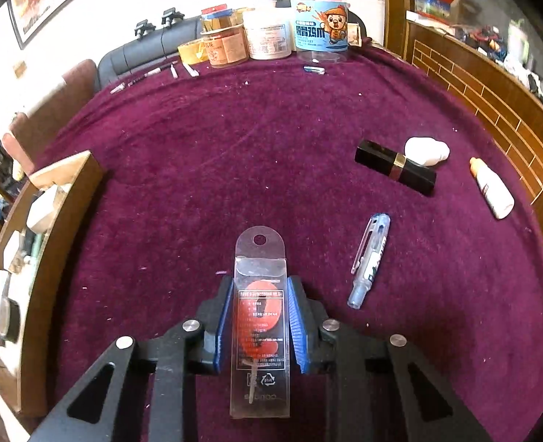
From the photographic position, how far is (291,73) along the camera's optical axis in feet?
0.957

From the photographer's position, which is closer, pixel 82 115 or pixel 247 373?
pixel 247 373

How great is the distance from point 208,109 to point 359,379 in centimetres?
29.6

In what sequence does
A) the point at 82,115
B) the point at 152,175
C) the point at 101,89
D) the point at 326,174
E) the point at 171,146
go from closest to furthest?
the point at 326,174
the point at 152,175
the point at 171,146
the point at 82,115
the point at 101,89

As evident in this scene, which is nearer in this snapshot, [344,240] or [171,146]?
[344,240]

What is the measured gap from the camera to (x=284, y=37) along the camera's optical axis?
30.8 cm

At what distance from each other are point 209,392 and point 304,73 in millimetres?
386

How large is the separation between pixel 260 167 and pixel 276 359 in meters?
0.143

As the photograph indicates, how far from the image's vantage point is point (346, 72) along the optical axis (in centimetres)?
28.4

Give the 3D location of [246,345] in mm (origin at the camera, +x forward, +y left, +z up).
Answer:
(97, 11, -61)

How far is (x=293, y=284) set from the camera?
10.8 cm

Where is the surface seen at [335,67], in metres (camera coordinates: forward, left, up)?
(0.297, -0.108, 0.251)

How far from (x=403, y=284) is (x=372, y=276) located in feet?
0.081

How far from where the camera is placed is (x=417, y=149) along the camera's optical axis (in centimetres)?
15.5

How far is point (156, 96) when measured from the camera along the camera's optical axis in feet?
1.033

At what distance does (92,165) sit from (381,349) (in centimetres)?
29.3

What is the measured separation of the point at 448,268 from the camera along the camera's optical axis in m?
0.120

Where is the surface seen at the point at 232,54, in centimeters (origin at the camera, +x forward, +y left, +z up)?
(32.8, 6.8, 30.7)

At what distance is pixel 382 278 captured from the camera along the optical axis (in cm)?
12.5

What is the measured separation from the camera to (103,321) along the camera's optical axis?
120 millimetres

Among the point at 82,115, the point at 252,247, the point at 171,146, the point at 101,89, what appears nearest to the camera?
the point at 252,247

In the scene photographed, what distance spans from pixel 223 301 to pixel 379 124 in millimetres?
225

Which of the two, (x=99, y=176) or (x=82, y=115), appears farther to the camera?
(x=82, y=115)
